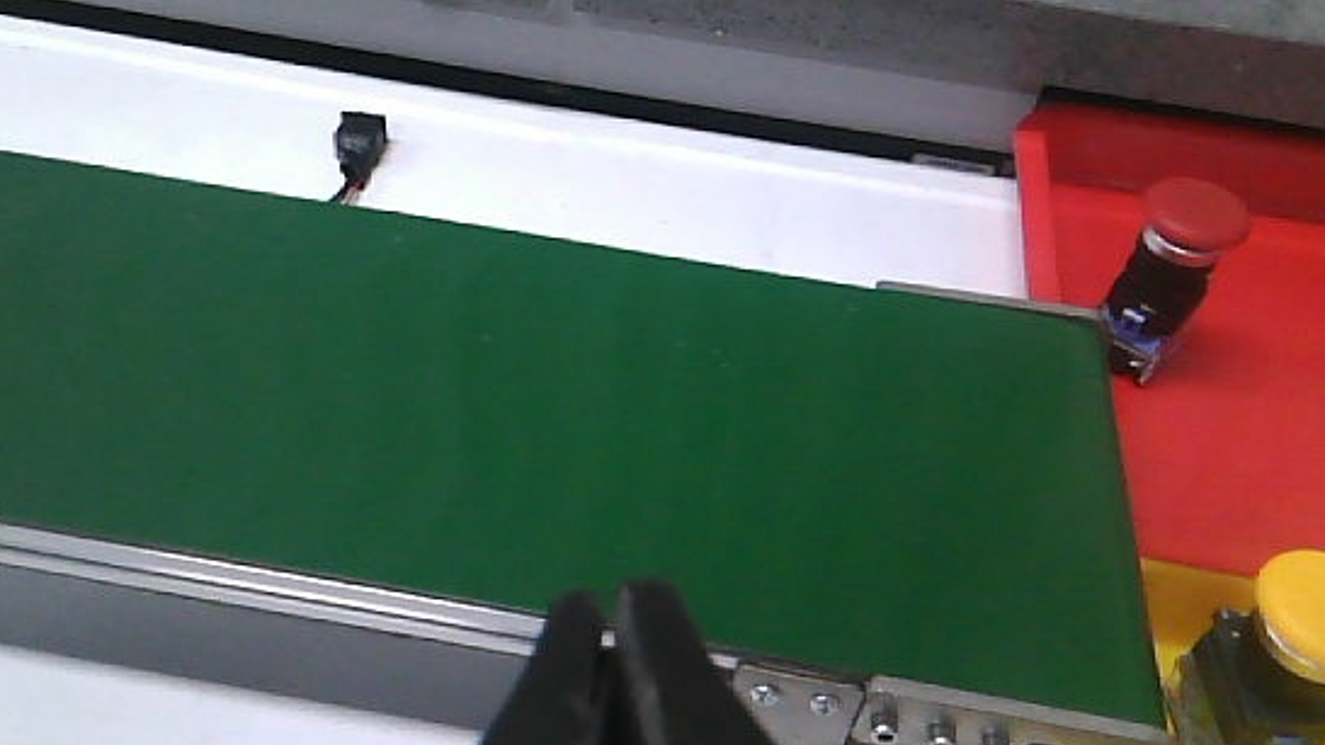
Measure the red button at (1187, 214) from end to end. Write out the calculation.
Actual size ≈ 3.5 cm
Edge pixels: (1149, 214), (1248, 214)
Size in the image = 1248 - 1149 = 99 px
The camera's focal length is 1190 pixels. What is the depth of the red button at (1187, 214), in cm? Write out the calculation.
Depth = focal length * actual size / size in the image = 1190 * 3.5 / 99 = 42.1 cm
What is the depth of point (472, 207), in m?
0.531
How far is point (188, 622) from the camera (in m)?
0.344
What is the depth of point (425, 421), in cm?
35.7
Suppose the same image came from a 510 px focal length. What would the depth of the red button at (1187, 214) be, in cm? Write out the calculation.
Depth = focal length * actual size / size in the image = 510 * 3.5 / 99 = 18.0 cm
